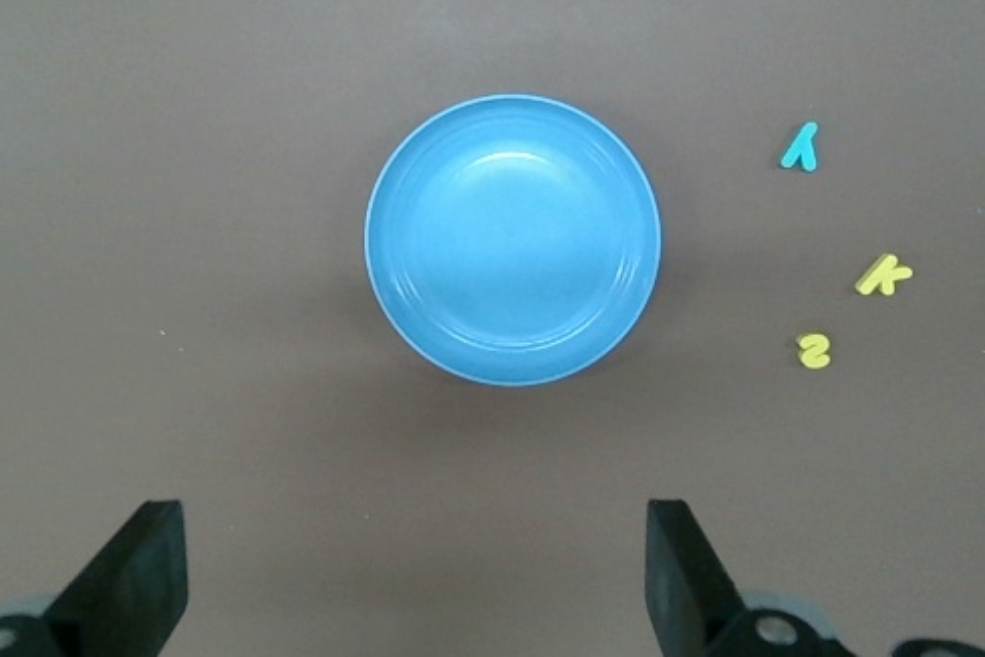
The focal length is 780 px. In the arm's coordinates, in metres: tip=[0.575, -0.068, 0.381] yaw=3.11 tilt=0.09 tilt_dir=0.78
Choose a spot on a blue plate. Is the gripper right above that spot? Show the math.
Blue plate: pixel (512, 214)
Going straight down, the gripper lands at: (487, 226)
Offset right in the image ~ 0.017 m
Offset up in the image ~ 0.009 m
Image right, in the arm's axes = (cos(yaw), sin(yaw)) = (cos(3.11), sin(3.11)) = (-1.000, 0.032)
Image up, in the arm's axes = (-sin(yaw), cos(yaw)) = (-0.032, -1.000)
Move = offset right * image right + offset up * image up = 0.017 * (-1.000, 0.032) + 0.009 * (-0.032, -1.000) = (-0.017, -0.008) m
Goal = tip + move = (0.575, -0.068) + (-0.017, -0.008) = (0.558, -0.076) m
Distance to move = sqrt((-0.017)**2 + (-0.008)**2) = 0.019 m
Lined up (within 0.02 m)? 0.019 < 0.02, so yes
